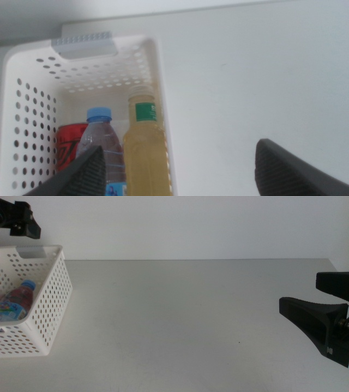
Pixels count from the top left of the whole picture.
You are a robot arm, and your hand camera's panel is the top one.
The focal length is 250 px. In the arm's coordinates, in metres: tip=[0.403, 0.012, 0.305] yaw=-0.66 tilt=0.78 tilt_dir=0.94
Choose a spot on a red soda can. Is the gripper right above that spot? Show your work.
Red soda can: at (69, 147)
Spot straight below the gripper: (187, 187)
Offset right in the picture ~ -0.159 m
Offset up in the picture ~ 0.055 m
Picture right, in the arm's axes = (cos(yaw), sin(yaw)) = (cos(-0.66), sin(-0.66)) = (0.790, -0.613)
Picture up, in the arm's axes = (-sin(yaw), cos(yaw)) = (0.613, 0.790)
Move = offset right * picture right + offset up * picture up = -0.159 * (0.790, -0.613) + 0.055 * (0.613, 0.790) = (-0.092, 0.141) m
Goal = tip + move = (0.403, 0.012) + (-0.092, 0.141) = (0.311, 0.153) m
Distance to move = sqrt((-0.092)**2 + 0.141**2) = 0.168 m
Lined up (within 0.02 m)? 0.168 >= 0.02, so no
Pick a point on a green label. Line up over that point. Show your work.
Green label: at (146, 111)
Spot straight below the gripper: (187, 187)
Offset right in the picture ~ -0.051 m
Offset up in the picture ~ 0.097 m
Picture right, in the arm's axes = (cos(yaw), sin(yaw)) = (cos(-0.66), sin(-0.66)) = (0.790, -0.613)
Picture up, in the arm's axes = (-sin(yaw), cos(yaw)) = (0.613, 0.790)
Move = offset right * picture right + offset up * picture up = -0.051 * (0.790, -0.613) + 0.097 * (0.613, 0.790) = (0.019, 0.108) m
Goal = tip + move = (0.403, 0.012) + (0.019, 0.108) = (0.422, 0.120) m
Distance to move = sqrt(0.019**2 + 0.108**2) = 0.110 m
Lined up already (within 0.02 m)? 0.110 >= 0.02, so no
